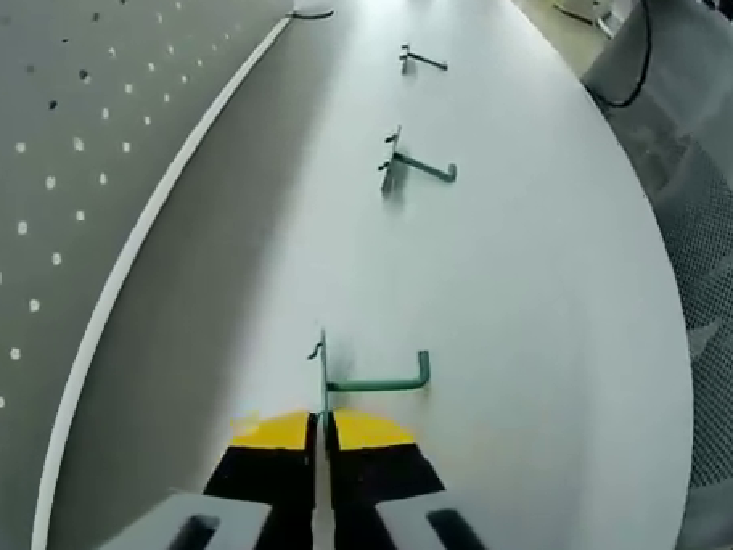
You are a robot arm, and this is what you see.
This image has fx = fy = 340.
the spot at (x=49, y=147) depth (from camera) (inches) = 3.7
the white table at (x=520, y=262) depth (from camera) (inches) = 6.6
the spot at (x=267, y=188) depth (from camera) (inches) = 7.6
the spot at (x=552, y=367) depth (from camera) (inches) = 5.5
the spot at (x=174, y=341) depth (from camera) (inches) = 5.7
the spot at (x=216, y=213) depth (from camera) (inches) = 7.3
